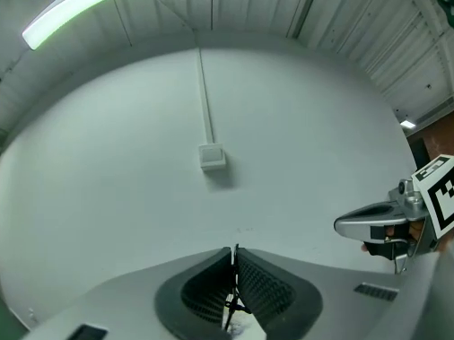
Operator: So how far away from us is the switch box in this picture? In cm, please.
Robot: 44.1 centimetres.
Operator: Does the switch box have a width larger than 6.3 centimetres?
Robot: Yes.
